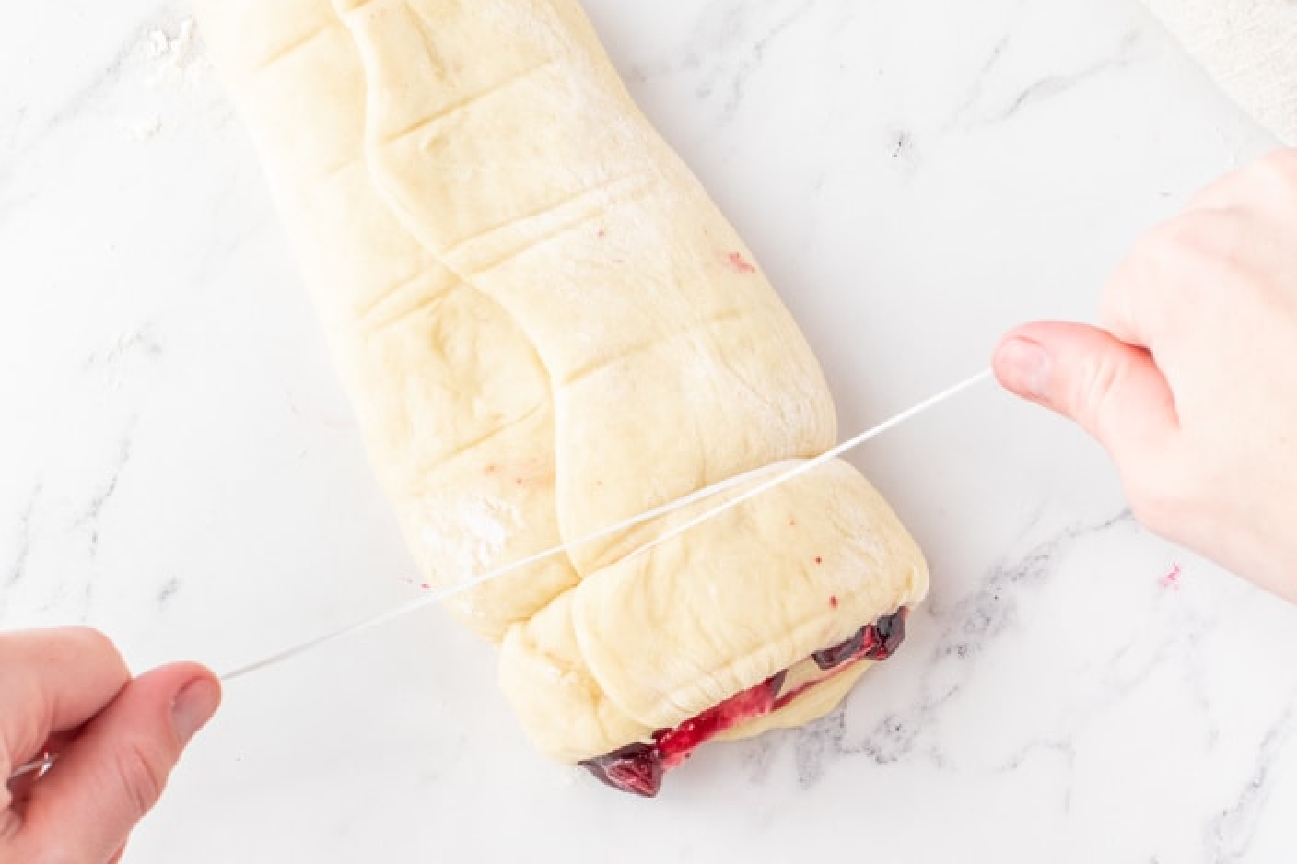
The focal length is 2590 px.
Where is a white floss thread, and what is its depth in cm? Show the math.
Location: (618, 525)
Edge pixels: (225, 678), (988, 380)
Size in the image = sqrt((988 - 225)^2 + (678 - 380)^2) = 819 px
Actual size ≈ 18.6 cm
Depth = focal length * actual size / size in the image = 2590 * 18.6 / 819 = 58.8 cm
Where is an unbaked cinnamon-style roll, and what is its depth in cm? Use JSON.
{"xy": [542, 310], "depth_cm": 58.8}
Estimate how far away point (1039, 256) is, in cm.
64.3
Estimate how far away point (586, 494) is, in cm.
58.3
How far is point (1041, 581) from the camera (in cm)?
64.2
